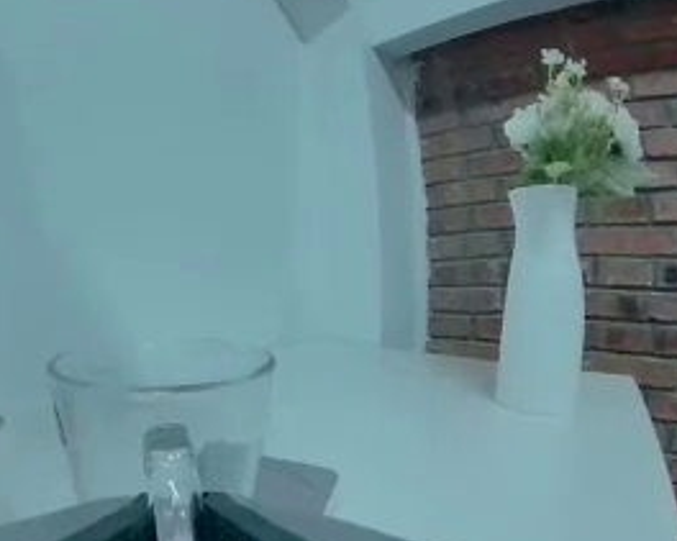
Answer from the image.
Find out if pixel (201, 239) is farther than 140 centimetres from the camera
No.
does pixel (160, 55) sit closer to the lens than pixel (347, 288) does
Yes.
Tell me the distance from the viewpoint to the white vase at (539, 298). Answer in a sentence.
The white vase at (539, 298) sits 43.2 centimetres from the camera.
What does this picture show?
It shows a white tabletop with a clear glass container in front and a vase of flowers further back, near a brick wall.
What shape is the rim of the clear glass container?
Round
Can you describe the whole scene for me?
A white vase of white flowers and greenery stands on a white tabletop, with a clear glass container closer to the camera. Part of the gripper shows at the bottom edge. Behind the table are a plain pale wall and a section of red-brown brick.
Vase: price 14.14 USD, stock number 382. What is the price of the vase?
14.14 USD
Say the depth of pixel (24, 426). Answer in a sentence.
From the viewpoint of this photo, pixel (24, 426) is 28.6 centimetres away.
